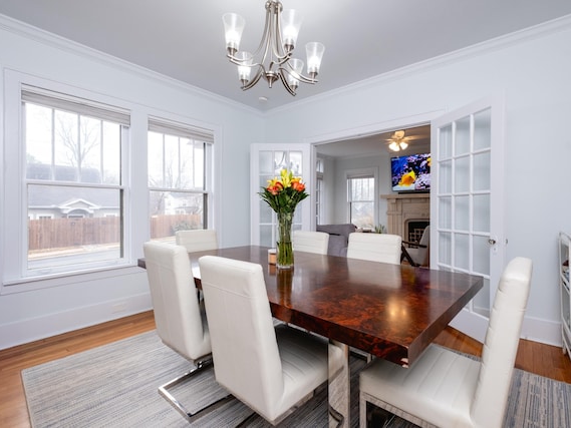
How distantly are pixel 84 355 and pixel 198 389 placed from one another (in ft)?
3.71

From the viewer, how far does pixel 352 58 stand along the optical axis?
287cm

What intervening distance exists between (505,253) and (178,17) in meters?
3.33

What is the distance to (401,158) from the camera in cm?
653

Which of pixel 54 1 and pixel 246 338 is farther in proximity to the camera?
pixel 54 1

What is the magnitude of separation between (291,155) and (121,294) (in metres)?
2.63

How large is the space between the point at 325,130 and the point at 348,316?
3151 mm

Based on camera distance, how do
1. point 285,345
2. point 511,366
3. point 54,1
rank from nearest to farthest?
point 511,366 → point 285,345 → point 54,1

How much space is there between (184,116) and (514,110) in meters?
3.48

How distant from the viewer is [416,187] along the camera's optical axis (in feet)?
20.4

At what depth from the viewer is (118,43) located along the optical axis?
2742 mm

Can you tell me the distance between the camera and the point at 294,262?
210cm

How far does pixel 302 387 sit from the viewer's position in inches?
46.6

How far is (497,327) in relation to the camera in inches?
35.0

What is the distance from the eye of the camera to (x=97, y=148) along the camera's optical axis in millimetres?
3075

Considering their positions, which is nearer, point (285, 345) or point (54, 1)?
point (285, 345)

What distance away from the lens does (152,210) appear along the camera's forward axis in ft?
11.4

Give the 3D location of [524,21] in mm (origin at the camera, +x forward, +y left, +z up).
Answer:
(2230, -1932, 1558)

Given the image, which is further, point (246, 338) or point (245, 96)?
point (245, 96)

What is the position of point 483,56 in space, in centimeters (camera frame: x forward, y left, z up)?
(257, -183, 146)

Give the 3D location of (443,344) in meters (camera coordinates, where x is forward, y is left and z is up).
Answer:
(2.37, -1.34, -1.11)

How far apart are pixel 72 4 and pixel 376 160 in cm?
621

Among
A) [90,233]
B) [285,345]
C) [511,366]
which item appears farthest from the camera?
[90,233]
